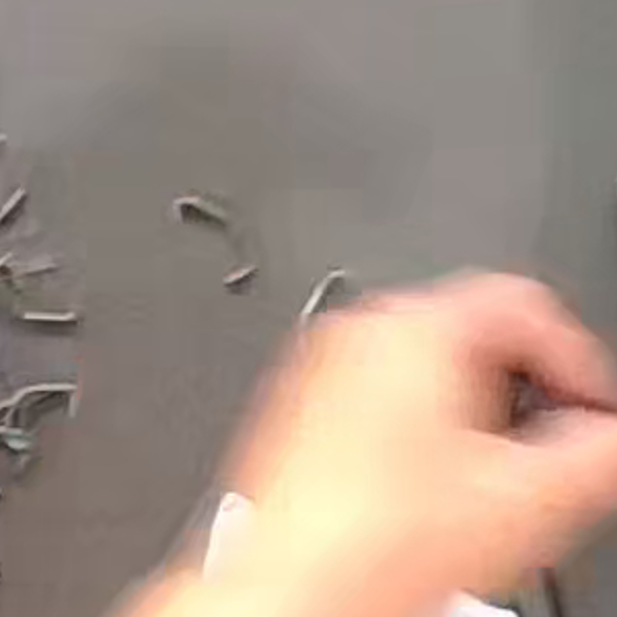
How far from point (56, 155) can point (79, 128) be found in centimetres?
1.4

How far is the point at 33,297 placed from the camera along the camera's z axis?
501 mm

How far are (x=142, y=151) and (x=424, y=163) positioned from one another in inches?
4.64

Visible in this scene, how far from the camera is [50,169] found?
0.505m

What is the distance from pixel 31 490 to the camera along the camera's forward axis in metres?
0.494

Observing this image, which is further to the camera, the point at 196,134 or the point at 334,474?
the point at 196,134

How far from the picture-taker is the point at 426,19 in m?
0.557

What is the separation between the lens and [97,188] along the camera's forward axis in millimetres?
510

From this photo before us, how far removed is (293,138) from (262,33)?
44 millimetres

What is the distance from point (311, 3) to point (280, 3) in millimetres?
13

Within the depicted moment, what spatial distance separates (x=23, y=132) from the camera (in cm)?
50.3

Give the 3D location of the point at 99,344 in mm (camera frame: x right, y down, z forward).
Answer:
(-79, 14, 506)

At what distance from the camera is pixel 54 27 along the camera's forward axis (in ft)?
1.662

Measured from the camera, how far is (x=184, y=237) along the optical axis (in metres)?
0.519

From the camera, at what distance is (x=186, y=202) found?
519 mm

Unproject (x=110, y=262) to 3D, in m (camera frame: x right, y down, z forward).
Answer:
(-0.076, -0.017, 0.509)

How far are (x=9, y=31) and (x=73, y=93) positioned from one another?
1.34 inches

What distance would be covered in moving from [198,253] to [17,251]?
70 millimetres

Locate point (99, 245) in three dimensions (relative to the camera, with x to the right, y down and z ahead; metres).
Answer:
(-0.080, -0.024, 0.509)
